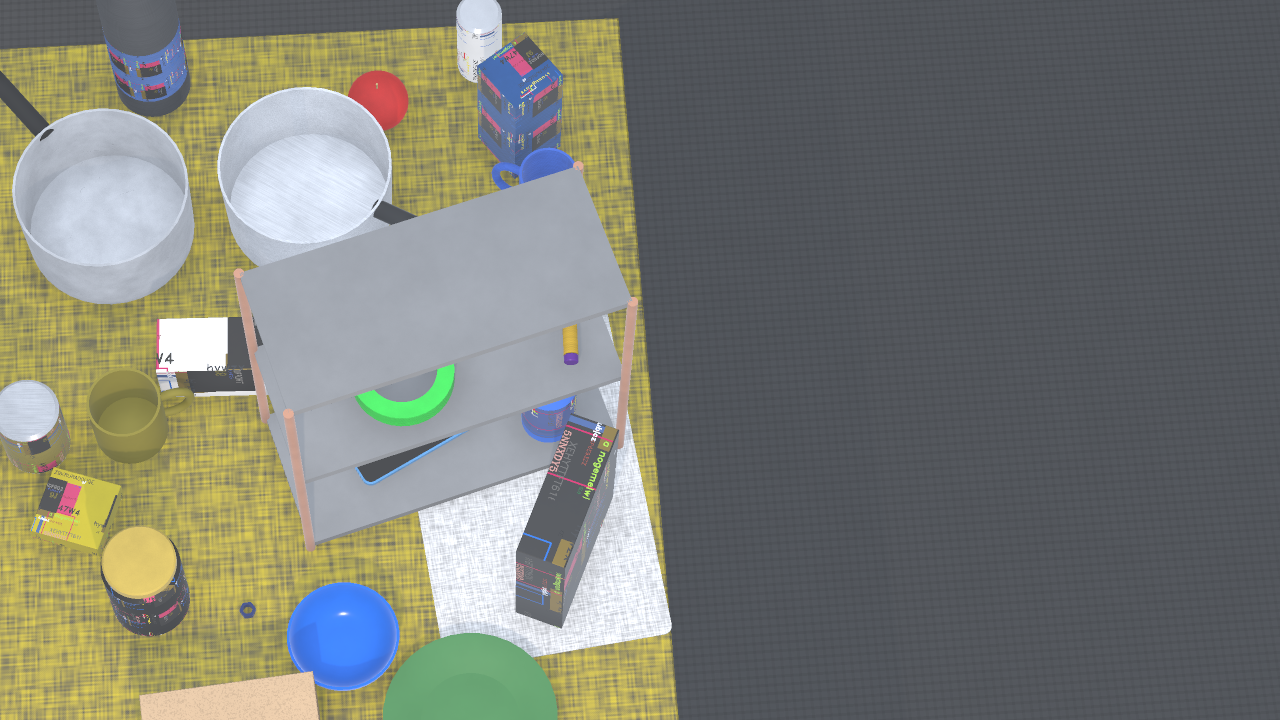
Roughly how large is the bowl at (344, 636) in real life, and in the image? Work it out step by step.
Actual size ≈ 12.3 cm
Edge pixels: (287, 636), (398, 636)
Apparent size = 398 - 287 = 111 px
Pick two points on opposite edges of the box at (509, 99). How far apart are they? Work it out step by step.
Actual size ≈ 9.7 cm
Edge pixels: (478, 99), (561, 99)
Apparent size = 561 - 478 = 83 px
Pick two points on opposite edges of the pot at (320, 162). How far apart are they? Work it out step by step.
Actual size ≈ 21.0 cm
Edge pixels: (222, 193), (387, 141)
Apparent size = sqrt((387 - 222)^2 + (193 - 141)^2) = 173 px
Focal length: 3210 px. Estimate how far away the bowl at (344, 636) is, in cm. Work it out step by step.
Distance = focal length * actual size / apparent size = 3210 * 12.3 / 111 = 355.7 cm
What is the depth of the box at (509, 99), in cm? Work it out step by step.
Distance = focal length * actual size / apparent size = 3210 * 9.7 / 83 = 375.1 cm
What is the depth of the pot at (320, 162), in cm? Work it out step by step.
Distance = focal length * actual size / apparent size = 3210 * 21.0 / 173 = 389.7 cm
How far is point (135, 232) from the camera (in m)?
3.775
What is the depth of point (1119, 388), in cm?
463.1
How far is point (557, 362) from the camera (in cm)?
350.7
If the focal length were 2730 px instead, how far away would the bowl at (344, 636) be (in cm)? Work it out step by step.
Distance = focal length * actual size / apparent size = 2730 * 12.3 / 111 = 302.5 cm
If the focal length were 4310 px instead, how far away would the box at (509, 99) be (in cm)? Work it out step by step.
Distance = focal length * actual size / apparent size = 4310 * 9.7 / 83 = 503.7 cm
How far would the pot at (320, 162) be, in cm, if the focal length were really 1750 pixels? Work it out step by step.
Distance = focal length * actual size / apparent size = 1750 * 21.0 / 173 = 212.4 cm
